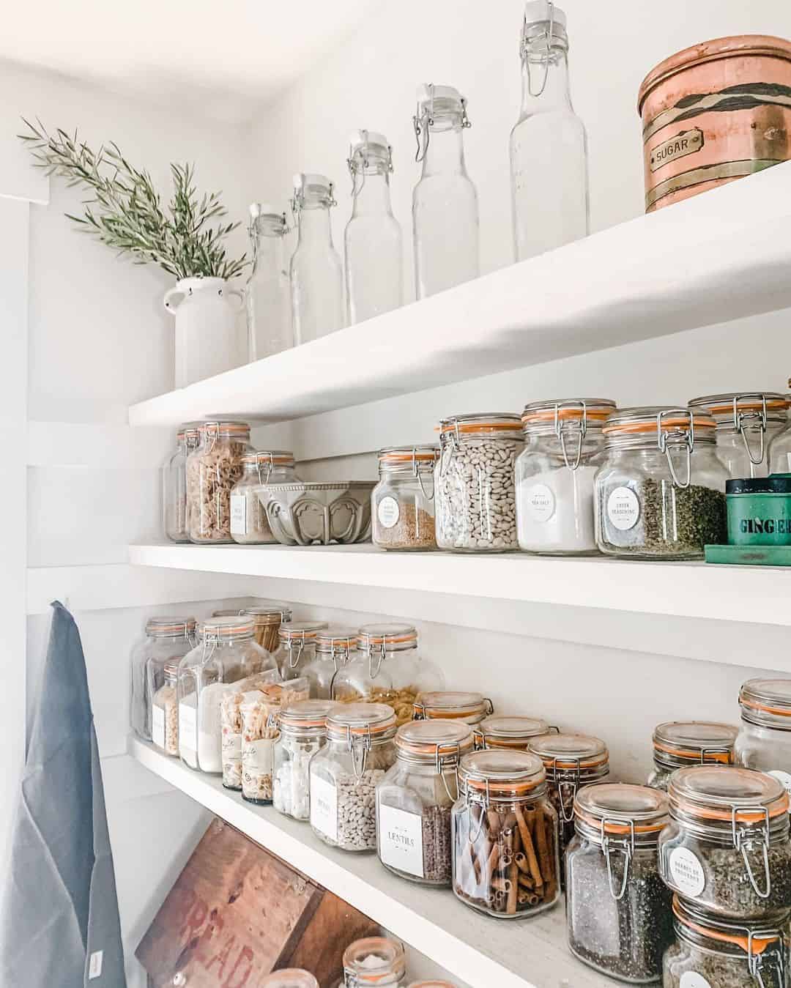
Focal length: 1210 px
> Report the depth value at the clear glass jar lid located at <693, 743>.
around 3.9 ft
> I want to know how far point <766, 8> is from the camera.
around 4.0 ft
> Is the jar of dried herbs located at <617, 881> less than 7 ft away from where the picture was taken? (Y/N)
Y
